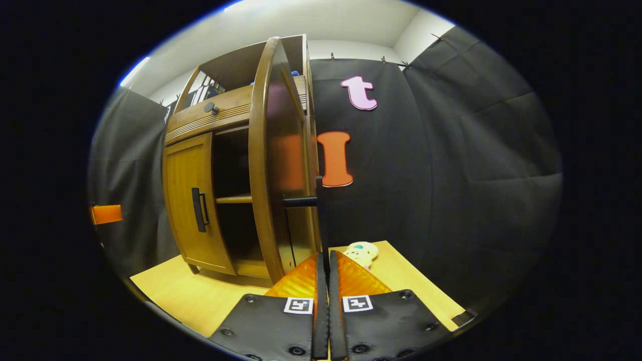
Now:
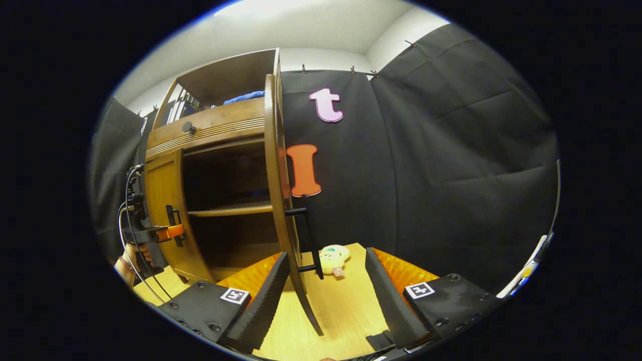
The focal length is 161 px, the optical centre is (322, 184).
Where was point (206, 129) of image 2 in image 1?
[230, 109]
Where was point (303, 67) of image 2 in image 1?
[332, 55]
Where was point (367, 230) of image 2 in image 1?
[398, 228]
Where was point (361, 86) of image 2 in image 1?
[394, 76]
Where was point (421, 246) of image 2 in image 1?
[450, 249]
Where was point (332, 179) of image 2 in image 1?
[365, 170]
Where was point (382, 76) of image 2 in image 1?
[414, 67]
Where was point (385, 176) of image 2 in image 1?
[420, 171]
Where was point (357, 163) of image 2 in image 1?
[392, 154]
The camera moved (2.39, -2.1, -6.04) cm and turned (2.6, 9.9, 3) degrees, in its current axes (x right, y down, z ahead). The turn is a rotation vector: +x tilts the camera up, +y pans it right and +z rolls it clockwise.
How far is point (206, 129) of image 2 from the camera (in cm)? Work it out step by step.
Same point in image 1: (230, 109)
Lens distortion: too large to triangulate
Depth ≈ 39.7 cm
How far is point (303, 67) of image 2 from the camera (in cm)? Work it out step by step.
Same point in image 1: (332, 55)
Lens distortion: too large to triangulate
Depth ≈ 103.4 cm
